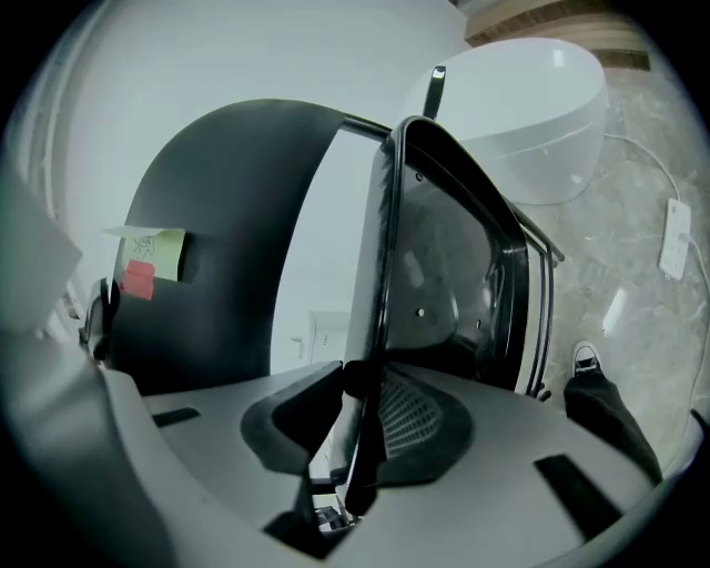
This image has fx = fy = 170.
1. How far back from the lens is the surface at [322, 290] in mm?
The camera is 910 mm from the surface at [322, 290].
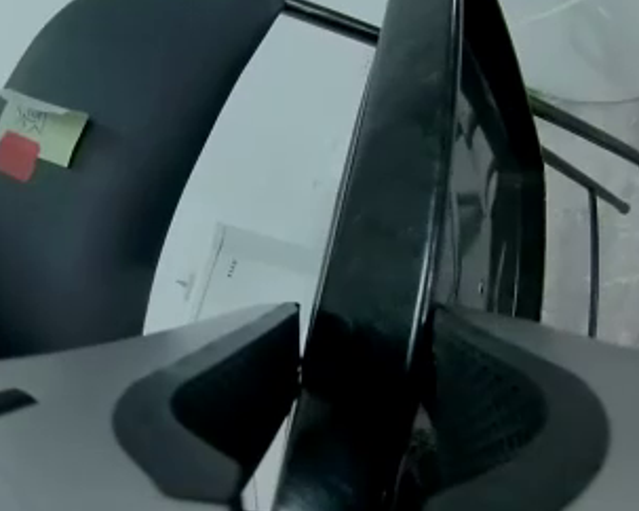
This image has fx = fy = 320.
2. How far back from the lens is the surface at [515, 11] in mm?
The camera is 369 mm from the surface at [515, 11].
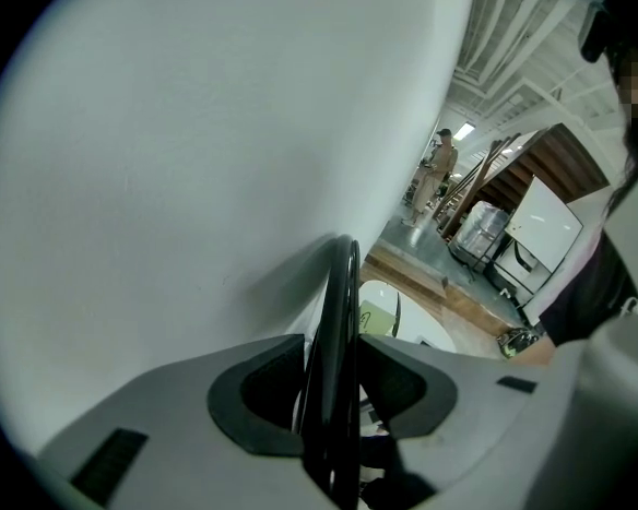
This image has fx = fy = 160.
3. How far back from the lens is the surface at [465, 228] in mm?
The camera is 2273 mm from the surface at [465, 228].
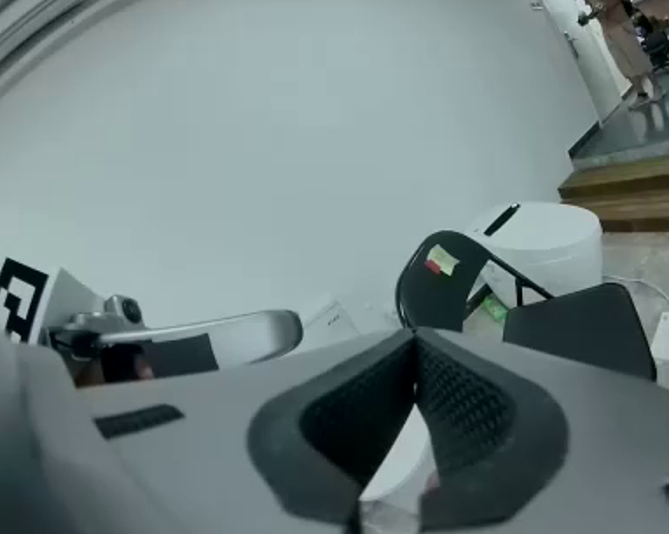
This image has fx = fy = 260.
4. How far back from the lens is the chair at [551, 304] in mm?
The camera is 671 mm from the chair at [551, 304].
